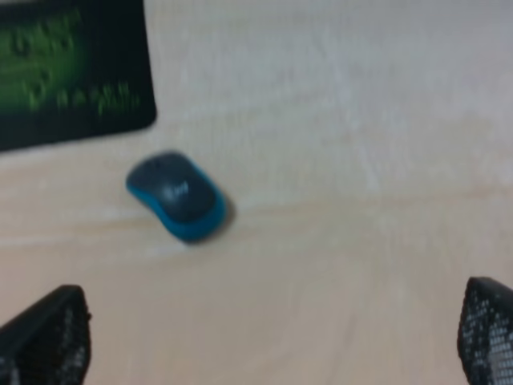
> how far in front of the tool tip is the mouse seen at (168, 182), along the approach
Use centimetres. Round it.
I'd say 26 cm.
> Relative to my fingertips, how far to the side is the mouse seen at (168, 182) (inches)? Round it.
Should be 3 in left.
